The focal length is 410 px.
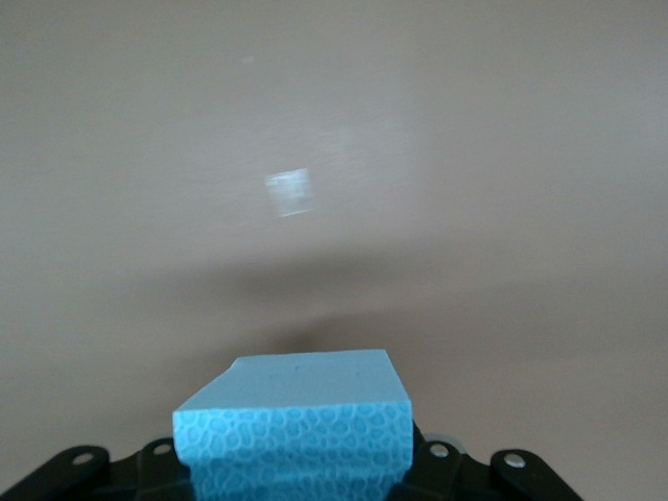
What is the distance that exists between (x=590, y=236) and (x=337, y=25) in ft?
0.774

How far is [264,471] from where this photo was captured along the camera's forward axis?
0.102 meters

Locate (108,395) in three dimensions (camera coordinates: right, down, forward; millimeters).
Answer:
(-165, 101, 288)

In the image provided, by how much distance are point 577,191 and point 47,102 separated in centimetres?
36.9

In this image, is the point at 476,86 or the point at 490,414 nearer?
the point at 476,86

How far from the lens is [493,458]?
10.8cm

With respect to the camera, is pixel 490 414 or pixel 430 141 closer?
pixel 430 141

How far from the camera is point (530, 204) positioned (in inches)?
11.51

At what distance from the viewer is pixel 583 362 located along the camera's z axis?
0.312m

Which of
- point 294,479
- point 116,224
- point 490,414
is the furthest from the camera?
point 490,414

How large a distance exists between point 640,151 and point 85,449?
36.9 centimetres

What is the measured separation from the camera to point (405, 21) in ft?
0.884

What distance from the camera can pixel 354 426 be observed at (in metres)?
0.103

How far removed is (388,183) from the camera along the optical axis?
283 millimetres

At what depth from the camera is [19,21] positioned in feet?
0.831

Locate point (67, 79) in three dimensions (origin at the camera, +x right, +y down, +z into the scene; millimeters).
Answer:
(-175, -113, 259)

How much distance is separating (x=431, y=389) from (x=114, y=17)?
33.6 centimetres

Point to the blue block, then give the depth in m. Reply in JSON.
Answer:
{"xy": [294, 426], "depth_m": 0.103}
